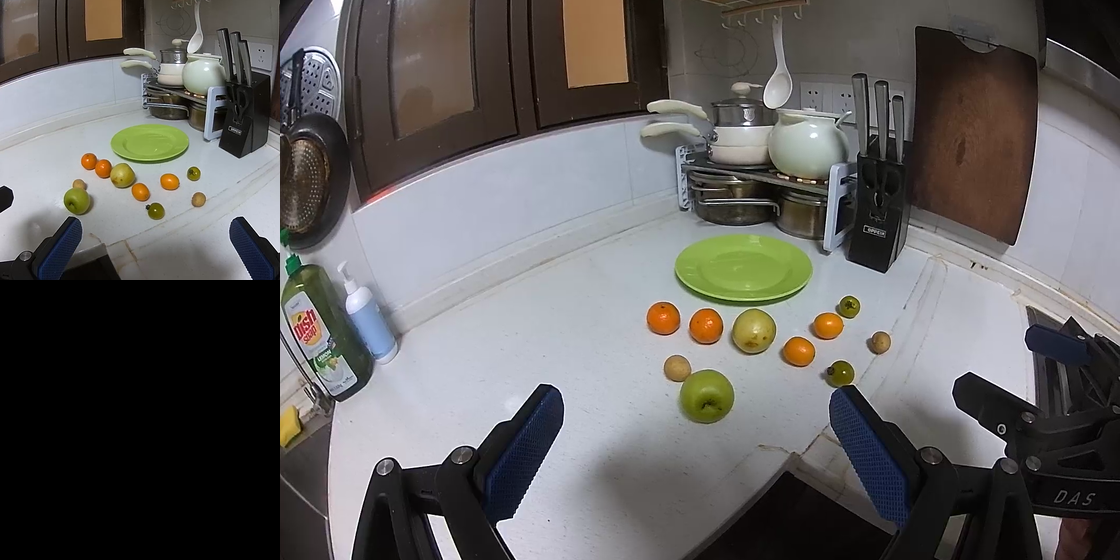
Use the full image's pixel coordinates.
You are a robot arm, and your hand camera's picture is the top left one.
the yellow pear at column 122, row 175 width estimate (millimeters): 48
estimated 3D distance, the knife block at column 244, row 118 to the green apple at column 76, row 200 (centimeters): 42.6
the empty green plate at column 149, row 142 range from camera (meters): 0.522
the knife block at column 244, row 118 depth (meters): 0.413
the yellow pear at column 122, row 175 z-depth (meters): 0.346
